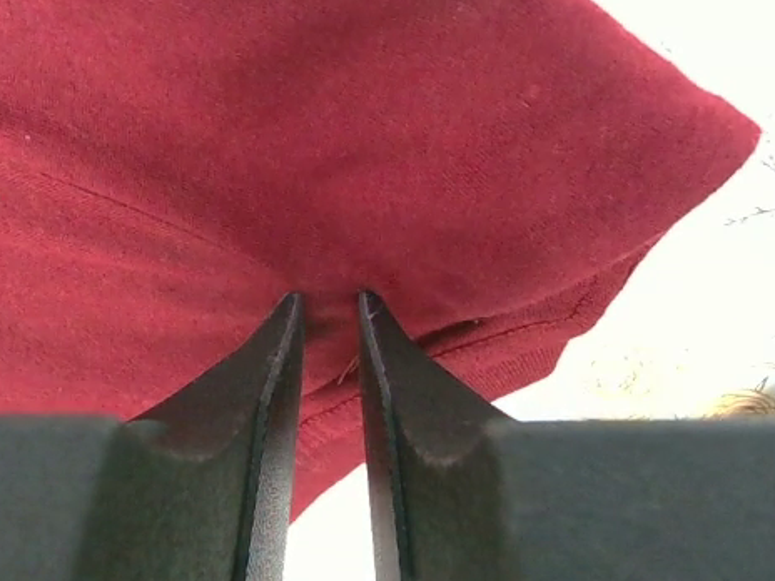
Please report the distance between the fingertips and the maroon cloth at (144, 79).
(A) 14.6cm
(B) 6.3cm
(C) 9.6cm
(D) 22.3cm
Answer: (B) 6.3cm
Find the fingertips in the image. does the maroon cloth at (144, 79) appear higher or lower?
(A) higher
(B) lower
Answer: (A) higher
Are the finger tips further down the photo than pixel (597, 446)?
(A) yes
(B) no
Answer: (B) no
